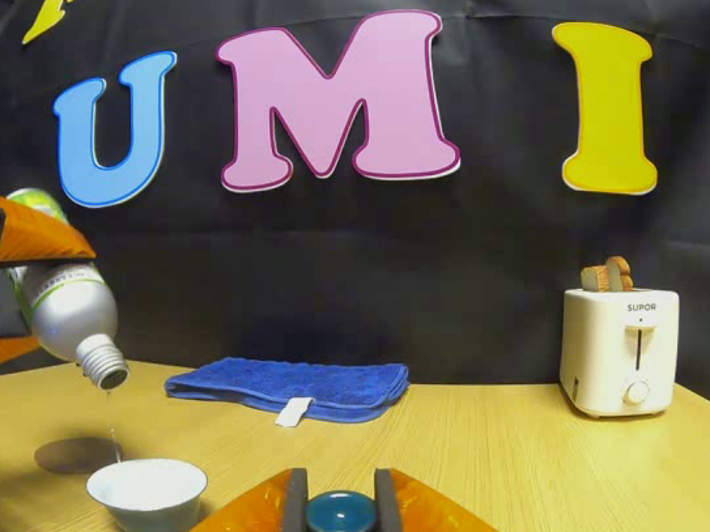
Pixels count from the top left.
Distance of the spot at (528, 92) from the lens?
509 millimetres
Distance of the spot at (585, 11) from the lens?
453 millimetres
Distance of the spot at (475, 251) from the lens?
579 millimetres
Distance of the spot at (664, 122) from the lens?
447 millimetres
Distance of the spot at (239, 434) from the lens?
429 millimetres
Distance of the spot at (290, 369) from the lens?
662 millimetres
